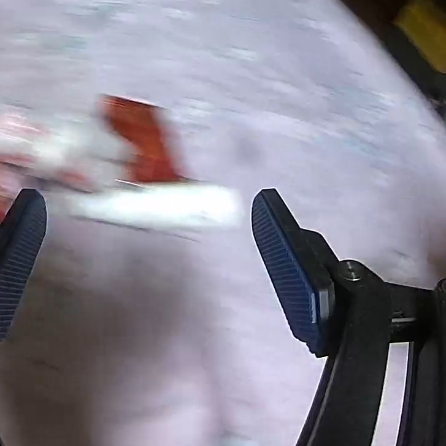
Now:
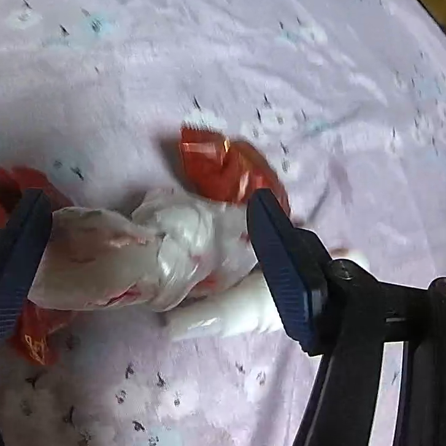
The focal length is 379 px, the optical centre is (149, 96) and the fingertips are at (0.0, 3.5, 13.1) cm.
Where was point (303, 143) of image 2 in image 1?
[219, 125]
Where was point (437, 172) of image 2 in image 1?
[348, 156]
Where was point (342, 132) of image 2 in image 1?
[252, 119]
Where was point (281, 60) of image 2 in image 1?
[214, 72]
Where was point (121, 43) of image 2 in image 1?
[94, 56]
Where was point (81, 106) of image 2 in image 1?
[63, 92]
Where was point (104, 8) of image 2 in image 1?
[85, 34]
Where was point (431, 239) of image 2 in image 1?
[336, 204]
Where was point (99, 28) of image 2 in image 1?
[79, 46]
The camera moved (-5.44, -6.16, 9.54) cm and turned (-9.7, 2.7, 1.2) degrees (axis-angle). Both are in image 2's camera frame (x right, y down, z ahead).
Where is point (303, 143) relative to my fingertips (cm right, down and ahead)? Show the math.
Same point in image 1: (219, 125)
Lens distortion: too large to triangulate
Depth ≈ 22.6 cm
Right of the camera ≈ 9.8 cm
Down from the camera ≈ 3.0 cm
From the fingertips = (right, down, depth) − fingertips = (9.8, 3.0, 22.6) − (0.0, 3.5, 13.1) = (9.8, -0.5, 9.5) cm
Would the fingertips close on that exact spot? no
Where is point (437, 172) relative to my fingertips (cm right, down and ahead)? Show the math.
Same point in image 1: (348, 156)
Lens distortion: too large to triangulate
Depth ≈ 23.1 cm
Right of the camera ≈ 22.8 cm
Down from the camera ≈ 6.0 cm
From the fingertips = (right, down, depth) − fingertips = (22.8, 6.0, 23.1) − (0.0, 3.5, 13.1) = (22.8, 2.5, 10.0) cm
Would the fingertips close on that exact spot? no
